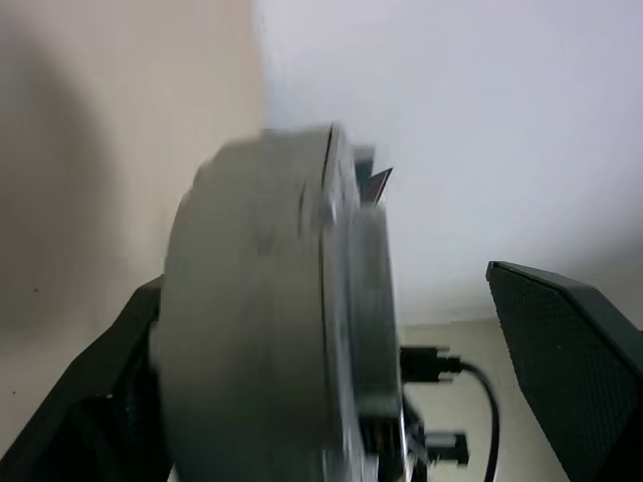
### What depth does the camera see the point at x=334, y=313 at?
Around 5.9 centimeters.

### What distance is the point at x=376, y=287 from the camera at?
Around 6.8 centimeters.

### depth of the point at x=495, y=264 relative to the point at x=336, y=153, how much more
Around 2.2 centimeters.

